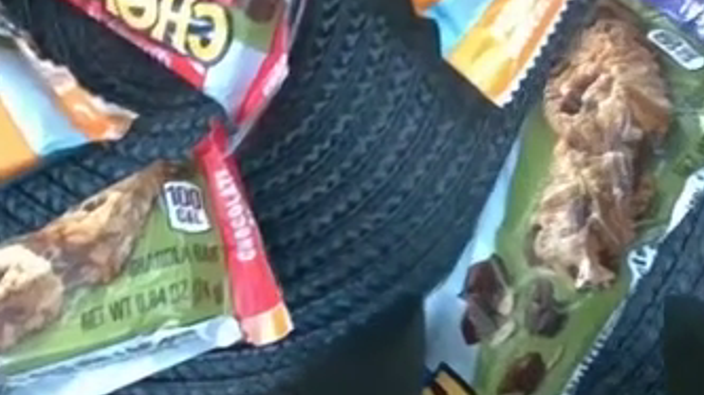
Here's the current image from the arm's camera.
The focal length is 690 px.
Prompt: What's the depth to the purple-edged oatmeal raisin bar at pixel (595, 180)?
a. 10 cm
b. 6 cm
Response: a. 10 cm

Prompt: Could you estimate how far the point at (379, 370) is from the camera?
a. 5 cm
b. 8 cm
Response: b. 8 cm

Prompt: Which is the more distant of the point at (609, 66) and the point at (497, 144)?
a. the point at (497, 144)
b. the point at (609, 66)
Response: a. the point at (497, 144)

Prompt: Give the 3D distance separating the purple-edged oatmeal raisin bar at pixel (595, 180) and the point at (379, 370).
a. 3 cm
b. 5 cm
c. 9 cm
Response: b. 5 cm

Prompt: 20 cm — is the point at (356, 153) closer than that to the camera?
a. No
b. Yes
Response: b. Yes

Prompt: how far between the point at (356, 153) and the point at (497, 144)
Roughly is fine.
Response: 3 cm

